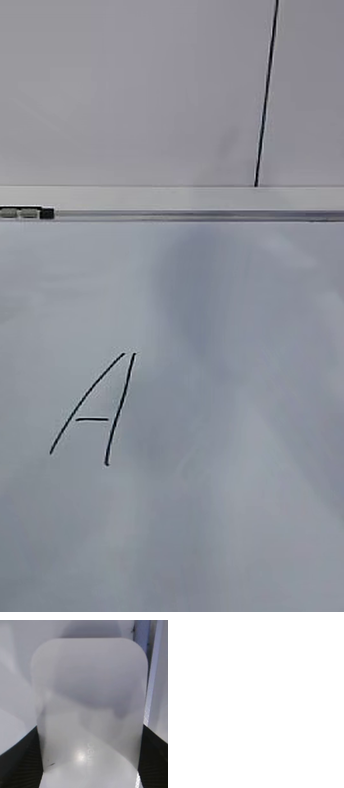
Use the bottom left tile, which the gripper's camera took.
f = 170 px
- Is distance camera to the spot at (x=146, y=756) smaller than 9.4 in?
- Yes.
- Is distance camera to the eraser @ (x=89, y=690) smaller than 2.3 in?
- No.
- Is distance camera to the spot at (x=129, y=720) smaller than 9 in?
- Yes.
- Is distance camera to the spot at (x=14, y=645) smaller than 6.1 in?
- Yes.
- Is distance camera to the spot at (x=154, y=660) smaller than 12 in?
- Yes.
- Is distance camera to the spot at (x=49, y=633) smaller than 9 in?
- Yes.
